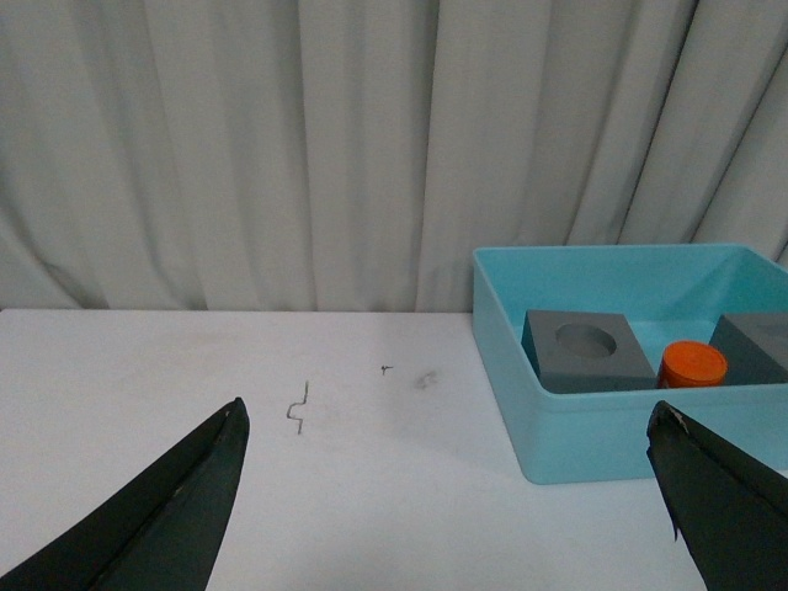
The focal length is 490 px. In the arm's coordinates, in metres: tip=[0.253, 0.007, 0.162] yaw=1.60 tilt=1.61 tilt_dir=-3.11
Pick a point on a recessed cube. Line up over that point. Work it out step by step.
Recessed cube: at (581, 351)
Where the gripper would land: below the image
Gap right in the image ≈ 0.158 m
Gap up in the image ≈ 0.269 m
Image right, in the arm's axes = (cos(yaw), sin(yaw)) = (cos(1.60), sin(1.60)) = (-0.029, 1.000)
Image up, in the arm's axes = (-sin(yaw), cos(yaw)) = (-1.000, -0.029)
Move = gap right · image right + gap up · image up = 0.158 · (-0.029, 1.000) + 0.269 · (-1.000, -0.029) = (-0.274, 0.150) m
Target = tip + move = (0.253, 0.007) + (-0.274, 0.150) = (-0.021, 0.157) m
Distance to move = √((-0.274)² + 0.150²) = 0.312 m
Lined up already (within 0.02 m)? 0.312 ≥ 0.02, so no
